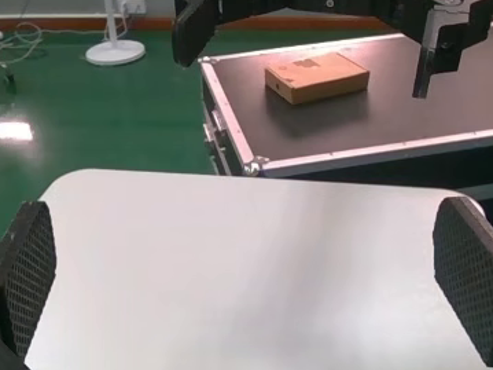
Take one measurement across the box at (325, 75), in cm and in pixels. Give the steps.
Real size ≈ 26.2 cm
Opposite edges: (267, 88), (363, 68)
Size in the image = √((363 − 267)² + (88 − 68)²) = 98 px
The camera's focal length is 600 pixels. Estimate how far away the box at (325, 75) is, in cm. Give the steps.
Distance = focal length × real size / size in the image = 600 × 26.2 / 98 = 160.4 cm
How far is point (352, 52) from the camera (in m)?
1.859
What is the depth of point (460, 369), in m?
0.531
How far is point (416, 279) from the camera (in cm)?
62.6
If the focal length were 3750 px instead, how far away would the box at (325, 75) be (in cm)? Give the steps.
Distance = focal length × real size / size in the image = 3750 × 26.2 / 98 = 1002.6 cm
